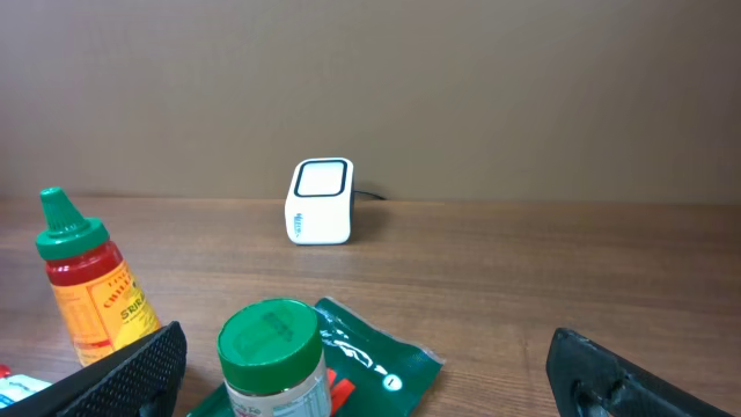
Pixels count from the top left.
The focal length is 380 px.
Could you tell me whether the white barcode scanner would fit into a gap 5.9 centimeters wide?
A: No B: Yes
A
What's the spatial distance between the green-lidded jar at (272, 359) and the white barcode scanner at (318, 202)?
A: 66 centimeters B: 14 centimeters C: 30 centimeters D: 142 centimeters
C
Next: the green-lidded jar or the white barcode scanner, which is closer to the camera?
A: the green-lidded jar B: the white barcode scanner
A
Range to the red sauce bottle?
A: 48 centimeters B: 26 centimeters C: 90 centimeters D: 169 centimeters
B
